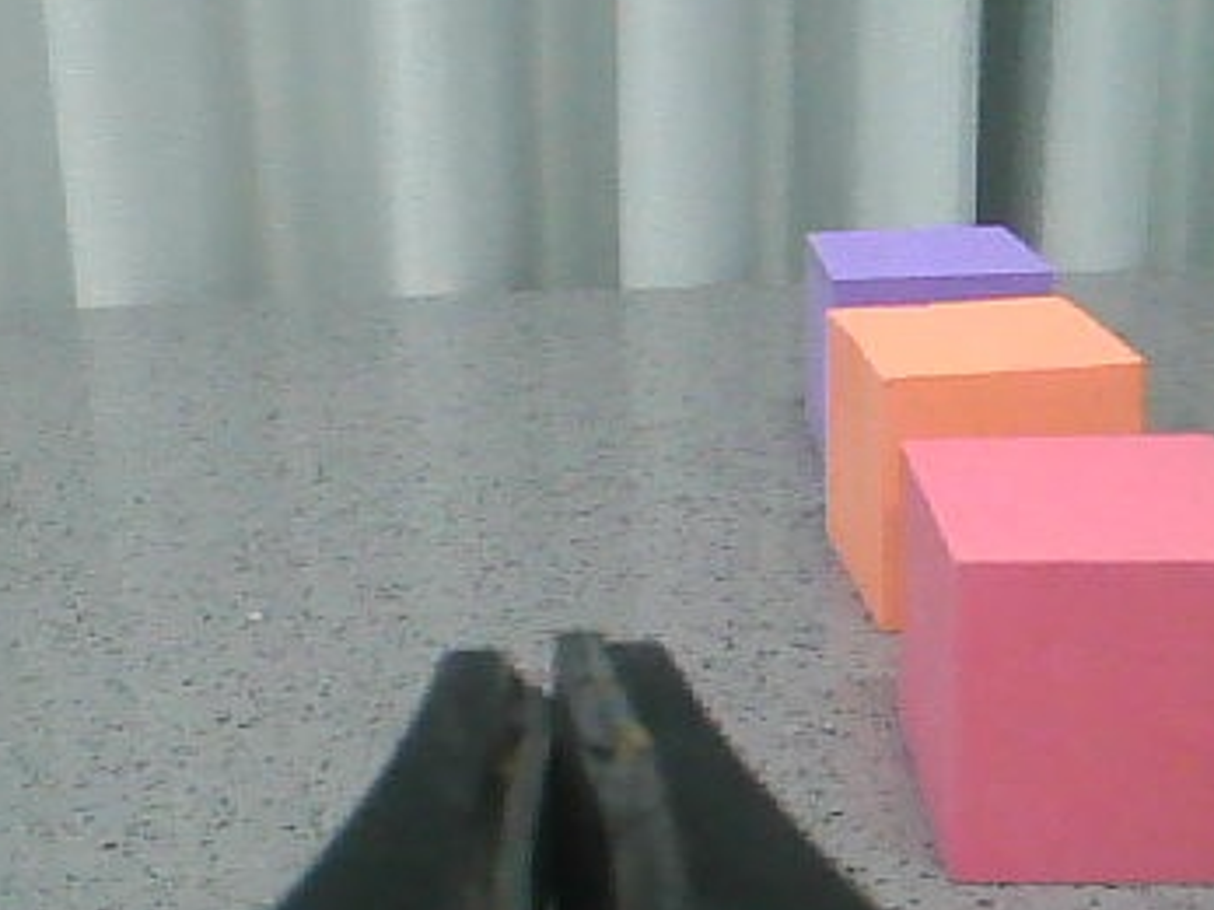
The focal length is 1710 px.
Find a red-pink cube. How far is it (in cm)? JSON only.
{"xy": [1114, 642], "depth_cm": 28.3}
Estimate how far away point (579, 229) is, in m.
0.742
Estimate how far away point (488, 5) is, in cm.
70.4
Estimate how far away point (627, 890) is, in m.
0.088
